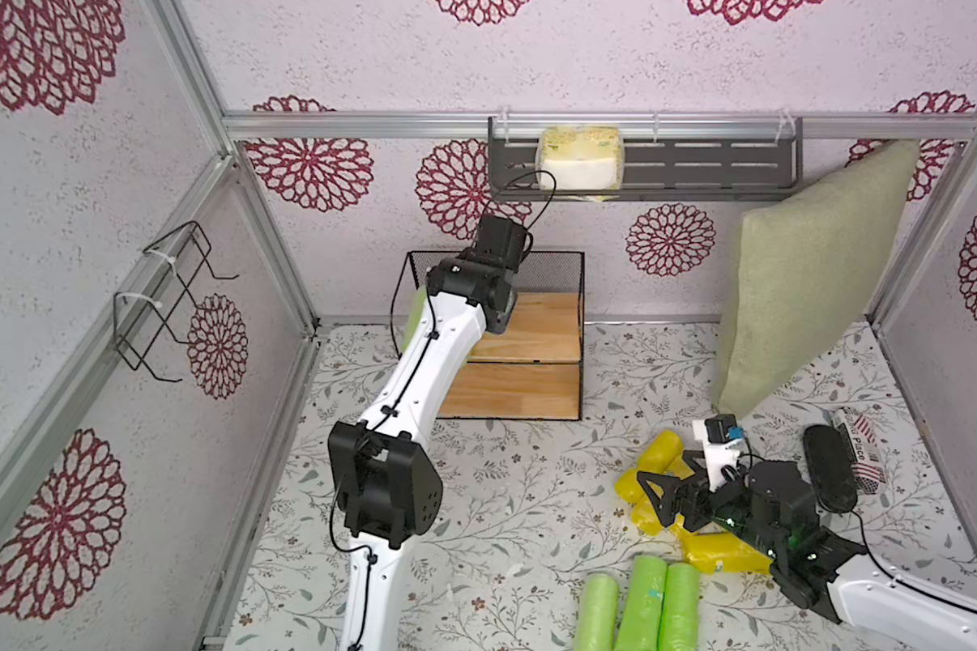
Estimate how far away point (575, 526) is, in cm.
95.1
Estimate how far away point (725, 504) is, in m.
0.731
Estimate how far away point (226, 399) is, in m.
0.996
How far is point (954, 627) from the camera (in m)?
0.499
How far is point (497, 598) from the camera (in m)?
0.878
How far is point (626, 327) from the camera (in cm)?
123.4
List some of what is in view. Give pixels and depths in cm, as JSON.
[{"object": "green cushion pillow", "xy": [810, 257], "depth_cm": 85.9}, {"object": "black oval object", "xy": [834, 443], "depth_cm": 103.3}]
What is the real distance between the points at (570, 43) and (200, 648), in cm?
101.7
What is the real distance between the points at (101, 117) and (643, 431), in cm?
87.4
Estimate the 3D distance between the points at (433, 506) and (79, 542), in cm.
43.1
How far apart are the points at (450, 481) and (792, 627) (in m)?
0.564
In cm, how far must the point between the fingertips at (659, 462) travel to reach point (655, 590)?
18.0
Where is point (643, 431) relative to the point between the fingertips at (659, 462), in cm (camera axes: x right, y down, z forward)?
0.7, -2.3, 22.9
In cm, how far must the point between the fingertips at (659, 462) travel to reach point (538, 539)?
24.1
